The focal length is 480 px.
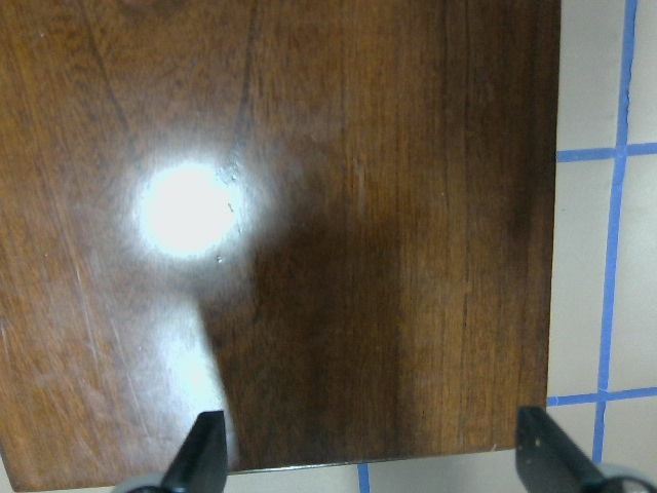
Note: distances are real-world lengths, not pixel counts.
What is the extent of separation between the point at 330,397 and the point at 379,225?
0.085m

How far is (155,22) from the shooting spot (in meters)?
0.177

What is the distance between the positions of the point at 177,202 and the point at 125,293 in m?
0.046

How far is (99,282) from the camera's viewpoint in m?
0.202

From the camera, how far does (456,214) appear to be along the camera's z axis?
0.658 ft

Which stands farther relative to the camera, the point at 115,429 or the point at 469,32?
the point at 115,429

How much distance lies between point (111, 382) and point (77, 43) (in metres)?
0.142

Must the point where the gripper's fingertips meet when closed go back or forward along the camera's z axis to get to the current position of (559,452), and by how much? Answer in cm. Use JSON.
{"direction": "back", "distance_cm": 4.3}

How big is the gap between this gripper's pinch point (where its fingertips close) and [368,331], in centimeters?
5.7

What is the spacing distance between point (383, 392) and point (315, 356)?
1.45 inches

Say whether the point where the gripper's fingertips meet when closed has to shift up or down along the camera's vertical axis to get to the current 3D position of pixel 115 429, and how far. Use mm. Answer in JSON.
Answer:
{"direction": "down", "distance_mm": 27}

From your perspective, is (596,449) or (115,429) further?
(596,449)

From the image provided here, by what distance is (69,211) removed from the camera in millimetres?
194

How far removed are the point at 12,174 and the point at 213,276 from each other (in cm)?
8.8

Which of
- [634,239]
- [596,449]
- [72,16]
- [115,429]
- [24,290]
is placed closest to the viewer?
[72,16]

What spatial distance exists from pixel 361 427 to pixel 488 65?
16.9 centimetres

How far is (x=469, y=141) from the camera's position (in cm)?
19.3

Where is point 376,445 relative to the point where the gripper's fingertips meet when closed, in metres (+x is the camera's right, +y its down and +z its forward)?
(0.009, 0.038, 0.070)

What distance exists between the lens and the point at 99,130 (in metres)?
0.186

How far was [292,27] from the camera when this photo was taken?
0.179 m

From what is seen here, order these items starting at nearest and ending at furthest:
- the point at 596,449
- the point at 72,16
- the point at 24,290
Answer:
the point at 72,16
the point at 24,290
the point at 596,449

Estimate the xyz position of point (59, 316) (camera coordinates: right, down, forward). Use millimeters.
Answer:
(-118, 30, 205)

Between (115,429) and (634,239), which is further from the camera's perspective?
(634,239)

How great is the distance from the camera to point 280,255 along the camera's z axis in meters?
0.202

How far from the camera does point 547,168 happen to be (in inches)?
7.75

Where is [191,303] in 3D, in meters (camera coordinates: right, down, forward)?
(-0.061, 0.024, 0.206)

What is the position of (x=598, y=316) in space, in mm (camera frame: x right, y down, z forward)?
(252, 64, 448)
